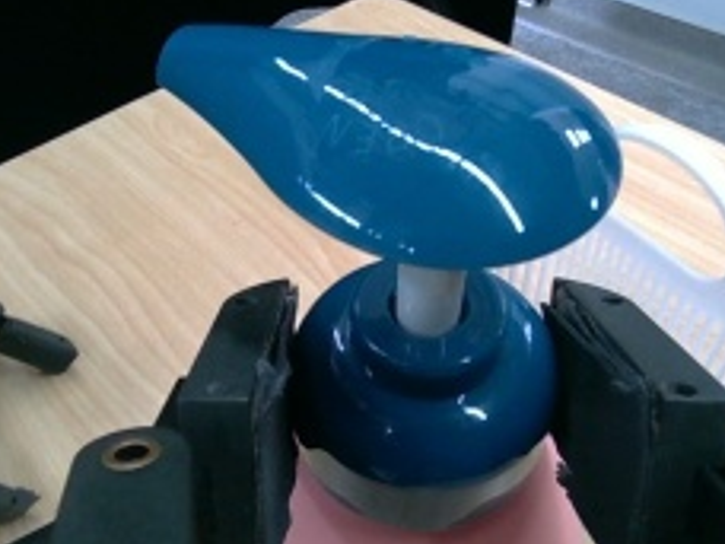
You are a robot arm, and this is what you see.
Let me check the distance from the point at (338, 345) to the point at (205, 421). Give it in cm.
2.0 cm
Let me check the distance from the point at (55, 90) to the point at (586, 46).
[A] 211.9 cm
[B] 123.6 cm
[B]
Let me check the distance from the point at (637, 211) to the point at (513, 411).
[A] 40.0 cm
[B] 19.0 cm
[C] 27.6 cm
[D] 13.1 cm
[A]
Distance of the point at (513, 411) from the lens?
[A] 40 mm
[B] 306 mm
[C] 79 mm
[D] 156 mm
[C]
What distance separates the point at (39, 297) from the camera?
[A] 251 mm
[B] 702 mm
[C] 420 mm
[C]
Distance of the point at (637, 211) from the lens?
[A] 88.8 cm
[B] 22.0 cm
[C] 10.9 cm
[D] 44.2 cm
[D]
